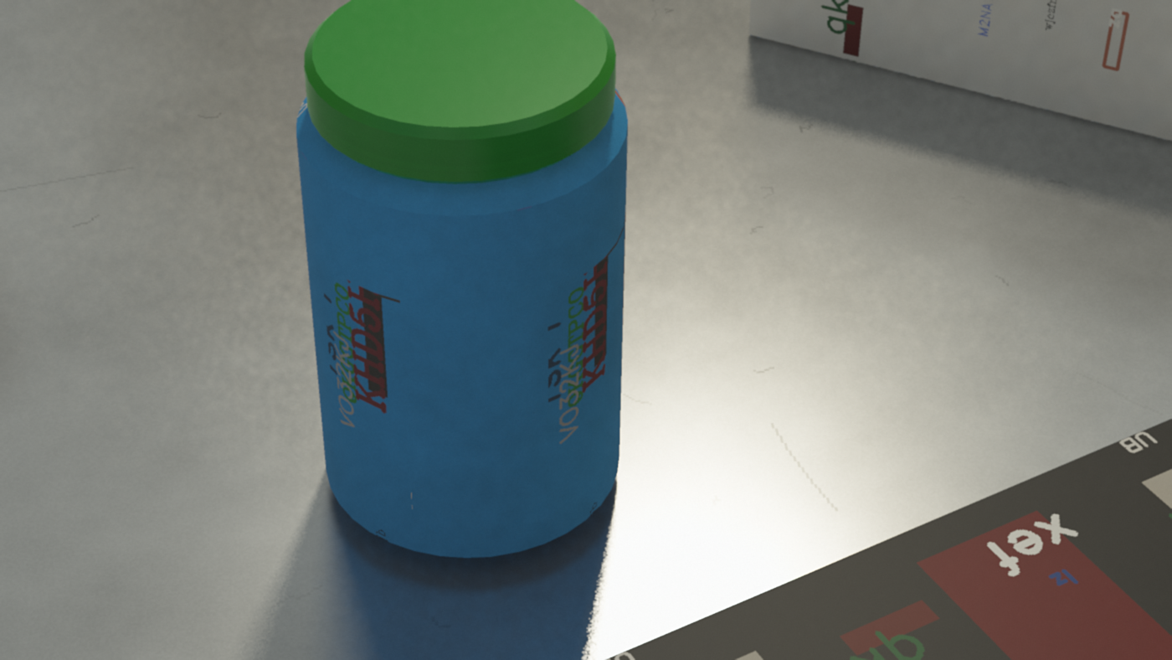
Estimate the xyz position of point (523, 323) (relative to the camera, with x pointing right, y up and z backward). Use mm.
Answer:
(-14, 1, -504)

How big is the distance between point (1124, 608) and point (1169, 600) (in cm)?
1.2

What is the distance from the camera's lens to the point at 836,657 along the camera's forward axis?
0.501 meters

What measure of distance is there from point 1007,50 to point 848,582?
260mm

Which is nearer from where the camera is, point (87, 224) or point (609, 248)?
point (609, 248)

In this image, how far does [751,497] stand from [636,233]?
0.399ft

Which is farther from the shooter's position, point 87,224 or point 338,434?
point 87,224

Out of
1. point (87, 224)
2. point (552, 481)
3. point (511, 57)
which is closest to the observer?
point (511, 57)

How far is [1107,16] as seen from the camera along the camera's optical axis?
0.693 meters

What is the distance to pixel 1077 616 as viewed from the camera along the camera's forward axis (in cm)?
51.1

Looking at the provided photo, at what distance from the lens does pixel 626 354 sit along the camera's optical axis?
621mm

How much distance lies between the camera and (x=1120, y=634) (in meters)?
0.507

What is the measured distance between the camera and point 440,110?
0.478m

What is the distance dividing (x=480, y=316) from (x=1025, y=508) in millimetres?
147

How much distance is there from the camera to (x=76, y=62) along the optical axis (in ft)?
2.434

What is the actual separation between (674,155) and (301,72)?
0.440ft

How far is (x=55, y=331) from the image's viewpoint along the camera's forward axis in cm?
62.7

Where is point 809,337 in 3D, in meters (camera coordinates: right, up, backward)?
(0.065, -0.002, -0.627)

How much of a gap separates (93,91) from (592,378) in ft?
0.896

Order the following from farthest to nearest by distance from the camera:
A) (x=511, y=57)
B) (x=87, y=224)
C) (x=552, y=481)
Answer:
(x=87, y=224), (x=552, y=481), (x=511, y=57)

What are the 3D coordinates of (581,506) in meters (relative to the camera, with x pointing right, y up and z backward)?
(-0.001, -0.045, -0.554)

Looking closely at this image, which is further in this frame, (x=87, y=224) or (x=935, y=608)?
(x=87, y=224)

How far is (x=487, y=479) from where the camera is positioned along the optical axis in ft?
1.743
